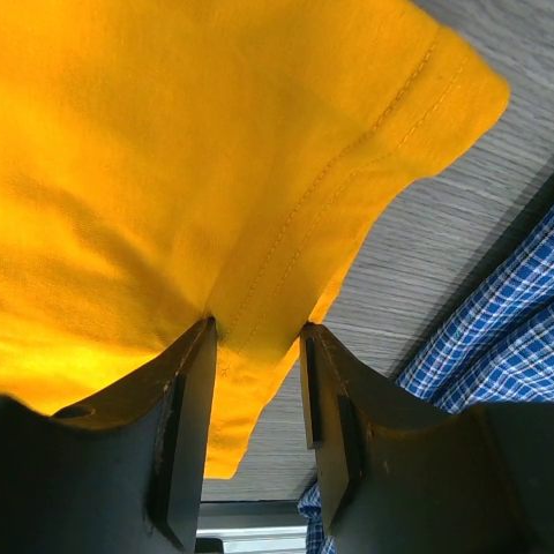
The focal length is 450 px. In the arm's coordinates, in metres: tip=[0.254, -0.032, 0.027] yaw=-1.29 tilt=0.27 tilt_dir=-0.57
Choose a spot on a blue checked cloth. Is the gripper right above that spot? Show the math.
Blue checked cloth: pixel (545, 334)
Where the gripper would land: (259, 329)
Gap right in the image ≈ 0.100 m
Gap up in the image ≈ -0.007 m
Image right, in the arm's axes = (cos(yaw), sin(yaw)) = (cos(-1.29), sin(-1.29)) = (0.277, -0.961)
Image up, in the arm's axes = (-sin(yaw), cos(yaw)) = (0.961, 0.277)
Move = gap right × image right + gap up × image up = 0.100 × (0.277, -0.961) + (-0.007) × (0.961, 0.277) = (0.021, -0.098) m
Target = tip + move = (0.254, -0.032) + (0.021, -0.098) = (0.275, -0.130) m
Length of the move = √(0.021² + (-0.098)²) = 0.100 m
Lined up (within 0.02 m)? 0.100 ≥ 0.02, so no
